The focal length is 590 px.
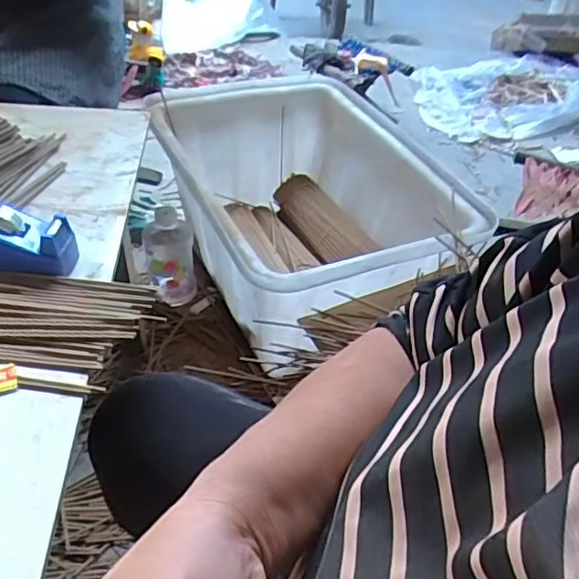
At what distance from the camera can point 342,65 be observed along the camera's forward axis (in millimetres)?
1560

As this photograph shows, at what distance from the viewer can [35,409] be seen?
468mm

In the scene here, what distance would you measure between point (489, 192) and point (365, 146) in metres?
0.52

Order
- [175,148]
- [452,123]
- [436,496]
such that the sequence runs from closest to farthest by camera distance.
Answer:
[436,496]
[175,148]
[452,123]

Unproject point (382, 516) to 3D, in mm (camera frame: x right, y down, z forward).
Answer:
(37, 90, 233)

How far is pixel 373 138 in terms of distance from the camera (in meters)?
1.19

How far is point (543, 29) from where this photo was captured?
225.5 cm

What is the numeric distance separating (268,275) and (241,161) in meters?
0.49

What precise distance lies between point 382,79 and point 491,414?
157.0 cm

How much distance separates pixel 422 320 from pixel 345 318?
1.518 ft

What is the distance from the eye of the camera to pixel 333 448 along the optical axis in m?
0.30

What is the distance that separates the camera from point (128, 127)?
78.3 centimetres

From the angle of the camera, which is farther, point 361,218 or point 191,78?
point 191,78

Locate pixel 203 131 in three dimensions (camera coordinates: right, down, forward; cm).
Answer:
(-16.9, -31.0, 115.3)

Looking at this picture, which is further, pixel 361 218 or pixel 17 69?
pixel 361 218

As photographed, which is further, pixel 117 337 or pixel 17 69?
pixel 17 69

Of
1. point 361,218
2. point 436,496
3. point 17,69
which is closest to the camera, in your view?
point 436,496

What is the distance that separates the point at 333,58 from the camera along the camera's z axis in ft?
5.07

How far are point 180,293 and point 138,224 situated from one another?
0.815 feet

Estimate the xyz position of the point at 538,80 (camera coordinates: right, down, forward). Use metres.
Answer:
(0.850, -0.713, 2.011)

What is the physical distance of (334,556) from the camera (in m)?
0.24

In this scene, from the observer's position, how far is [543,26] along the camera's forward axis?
2291 mm

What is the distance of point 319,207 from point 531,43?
1487 mm
